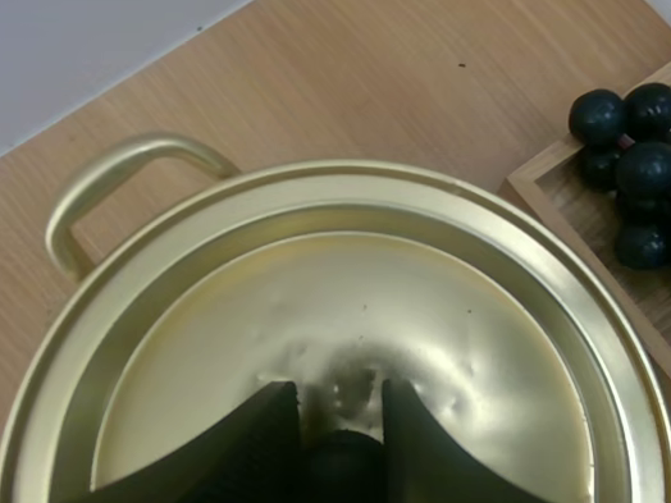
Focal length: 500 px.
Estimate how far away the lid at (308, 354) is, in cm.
13.3
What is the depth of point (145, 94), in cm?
23.0
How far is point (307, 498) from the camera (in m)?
0.114
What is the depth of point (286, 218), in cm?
13.8
